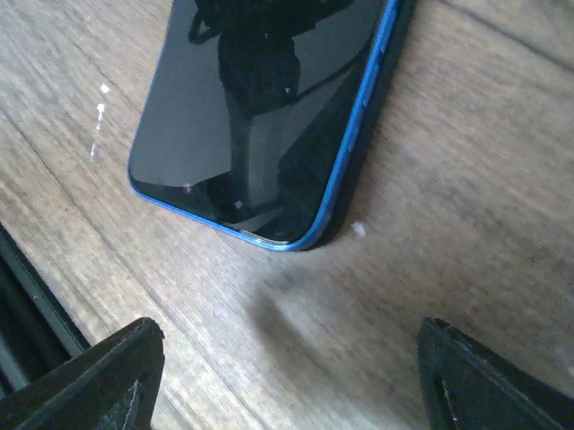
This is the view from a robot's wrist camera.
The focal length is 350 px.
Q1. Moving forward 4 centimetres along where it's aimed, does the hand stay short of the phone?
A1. No.

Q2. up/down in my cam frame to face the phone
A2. up

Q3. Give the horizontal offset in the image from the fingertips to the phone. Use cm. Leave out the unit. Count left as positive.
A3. +0.8

